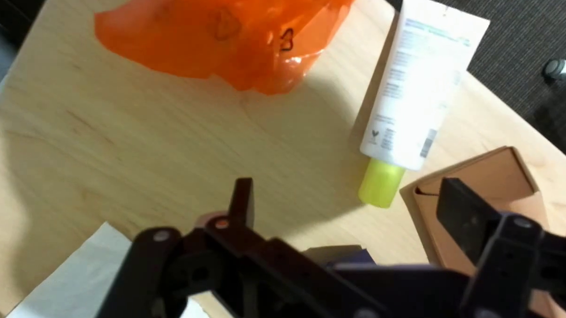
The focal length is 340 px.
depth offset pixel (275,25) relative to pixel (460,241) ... 0.06m.
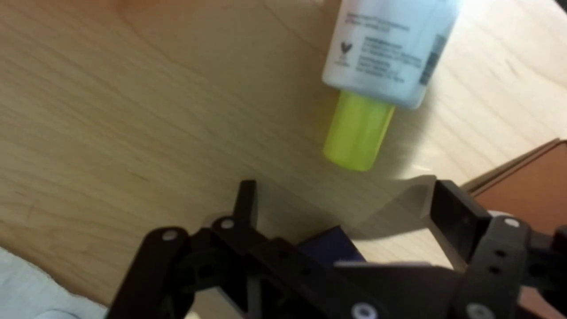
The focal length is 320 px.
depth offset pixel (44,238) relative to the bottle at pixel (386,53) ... 0.06m.
